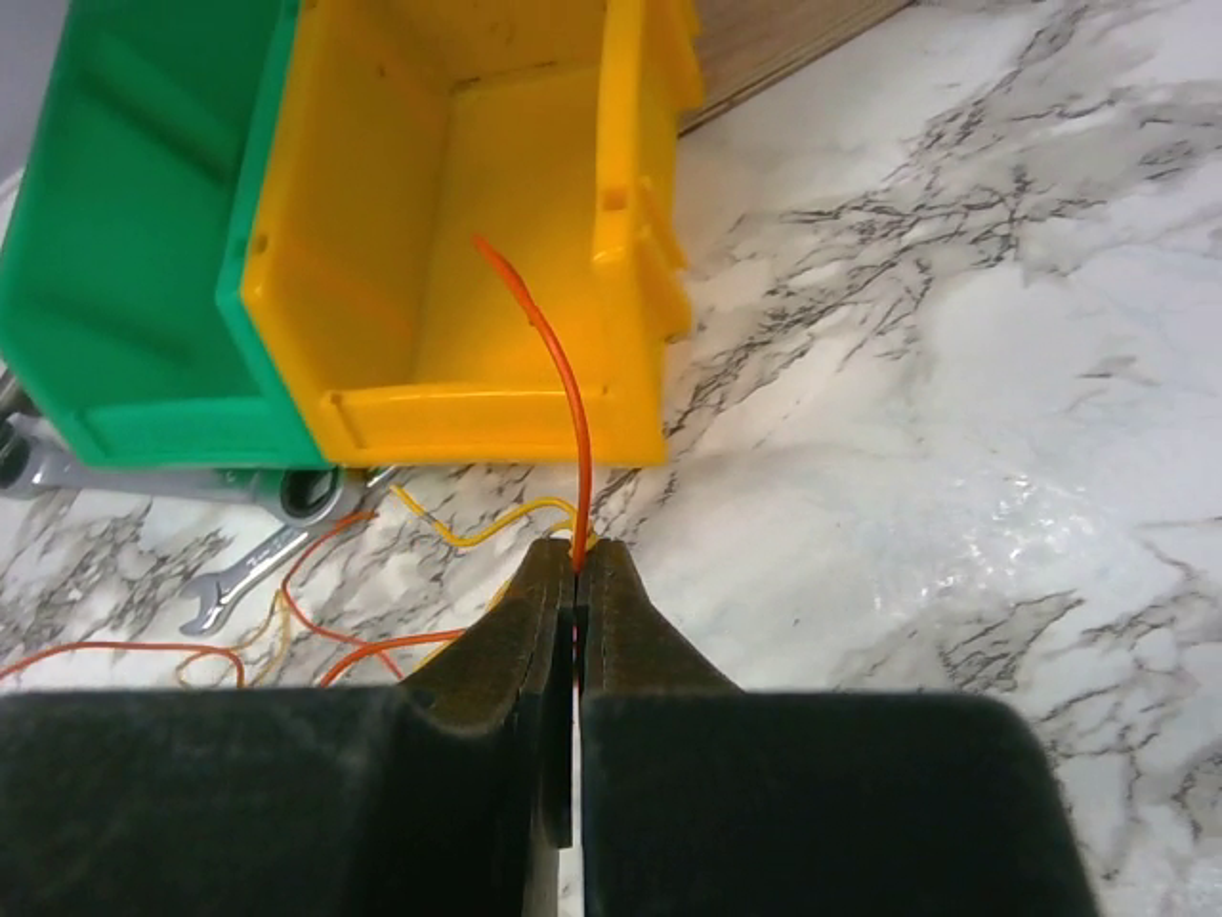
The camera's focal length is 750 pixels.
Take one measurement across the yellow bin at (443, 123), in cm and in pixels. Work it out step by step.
Physical span ≈ 12.7 cm
Opposite edges: (252, 233), (673, 233)
Apparent span = 673 - 252 = 421 px
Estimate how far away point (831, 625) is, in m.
0.219
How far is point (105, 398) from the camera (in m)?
0.294
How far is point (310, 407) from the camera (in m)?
0.243
